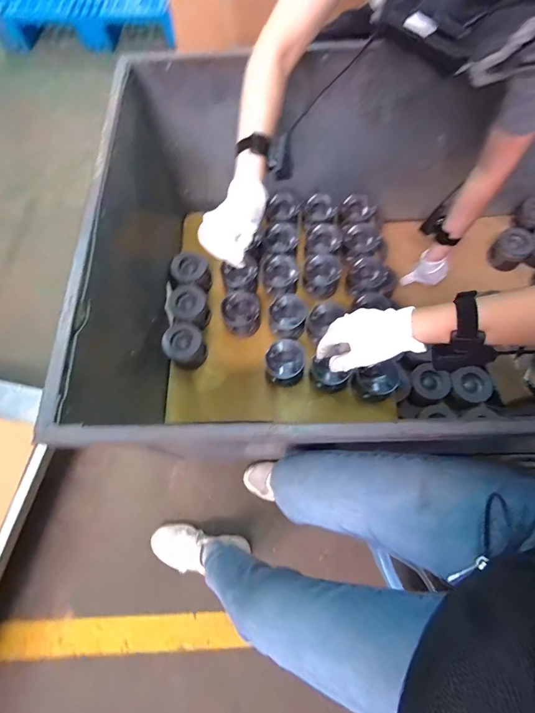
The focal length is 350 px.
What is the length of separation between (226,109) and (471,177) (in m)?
0.535

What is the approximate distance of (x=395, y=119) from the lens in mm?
783

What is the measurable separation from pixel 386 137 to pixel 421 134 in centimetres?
7.9

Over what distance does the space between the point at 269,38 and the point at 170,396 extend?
0.693 meters

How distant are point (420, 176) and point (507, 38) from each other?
391 millimetres

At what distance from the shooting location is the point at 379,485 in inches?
19.35

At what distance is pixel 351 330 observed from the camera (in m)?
0.482

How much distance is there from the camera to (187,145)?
808 millimetres

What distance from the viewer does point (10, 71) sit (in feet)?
5.347

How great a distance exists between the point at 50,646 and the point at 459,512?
3.450ft

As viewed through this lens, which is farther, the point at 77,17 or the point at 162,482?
the point at 77,17

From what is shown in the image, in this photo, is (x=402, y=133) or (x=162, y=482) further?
(x=162, y=482)

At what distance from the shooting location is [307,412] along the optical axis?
0.791 meters

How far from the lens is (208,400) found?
0.830 m

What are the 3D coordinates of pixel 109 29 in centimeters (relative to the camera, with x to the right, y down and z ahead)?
(-75.2, -155.3, 164.8)

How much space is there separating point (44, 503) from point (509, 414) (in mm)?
1199

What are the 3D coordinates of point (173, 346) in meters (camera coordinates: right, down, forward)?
(-0.209, -0.021, 0.771)

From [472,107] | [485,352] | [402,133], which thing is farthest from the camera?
[402,133]

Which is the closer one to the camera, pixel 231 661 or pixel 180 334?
pixel 180 334

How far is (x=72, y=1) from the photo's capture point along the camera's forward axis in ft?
5.600

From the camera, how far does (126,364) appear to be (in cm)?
83.0

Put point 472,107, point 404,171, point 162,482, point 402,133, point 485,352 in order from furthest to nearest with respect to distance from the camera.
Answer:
point 162,482 > point 404,171 > point 402,133 > point 472,107 > point 485,352

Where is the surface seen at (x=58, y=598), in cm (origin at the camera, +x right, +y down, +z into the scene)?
(-56.0, 64.6, 92.8)
